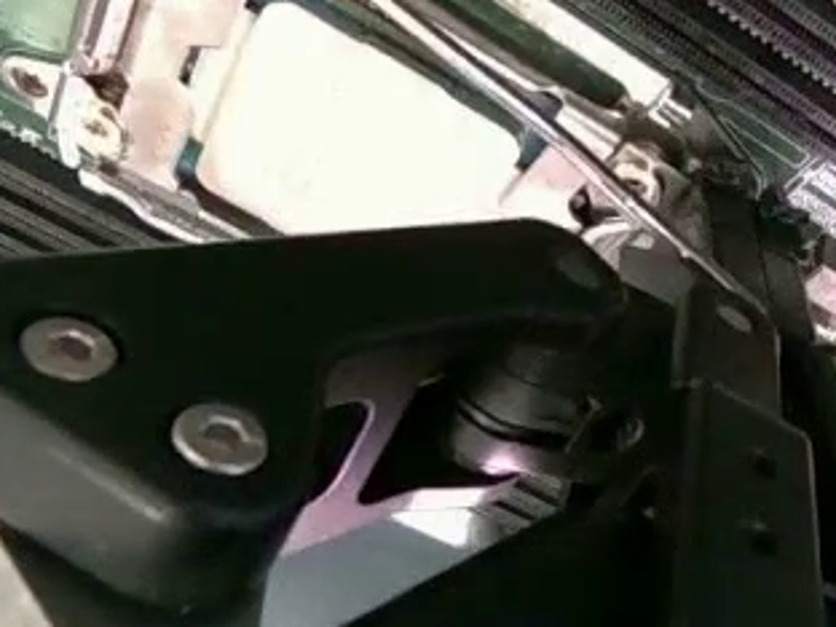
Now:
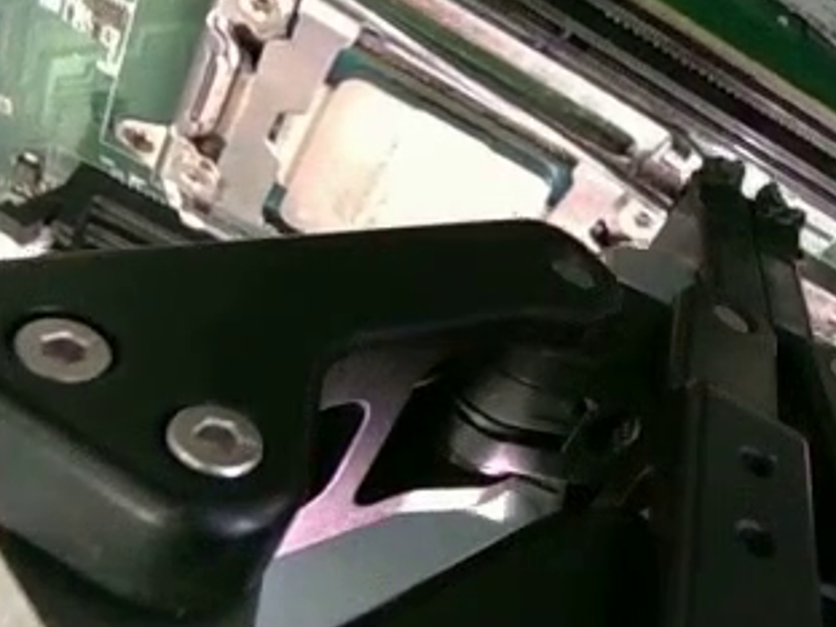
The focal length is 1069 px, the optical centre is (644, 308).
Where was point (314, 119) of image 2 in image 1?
[235, 55]
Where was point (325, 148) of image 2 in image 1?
[249, 93]
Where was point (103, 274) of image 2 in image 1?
on the gripper
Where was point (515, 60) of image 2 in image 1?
out of view
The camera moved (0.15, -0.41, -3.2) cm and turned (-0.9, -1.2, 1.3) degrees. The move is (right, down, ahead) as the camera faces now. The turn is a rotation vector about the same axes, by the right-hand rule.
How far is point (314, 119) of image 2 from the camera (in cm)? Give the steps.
Match in image 1: (235, 55)
Lens distortion: small
Corrected for the turn = (235, 55) rotated by (0.9, 1.2, -1.3) degrees = (253, 48)
Parallax in y = 48 − 119 = -71 px
Pixels from centre = 48 − 308 = -260 px
Depth = (focal length × move down − pixels from centre × move ahead) / parallax = (1069 × (-0.41) − (-260) × (-3.2)) / (-71) = (-438.29 − 832) / (-71) = -1270.29 / (-71) = 17.9 cm
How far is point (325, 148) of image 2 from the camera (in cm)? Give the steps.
Match in image 1: (249, 93)
Lens distortion: small
Corrected for the turn = (249, 93) rotated by (0.9, 1.2, -1.3) degrees = (268, 86)
Parallax in y = 86 − 148 = -62 px
Pixels from centre = 86 − 308 = -222 px
Depth = (focal length × move down − pixels from centre × move ahead) / parallax = (1069 × (-0.41) − (-222) × (-3.2)) / (-62) = (-438.29 − 710.4) / (-62) = -1148.69 / (-62) = 18.5 cm
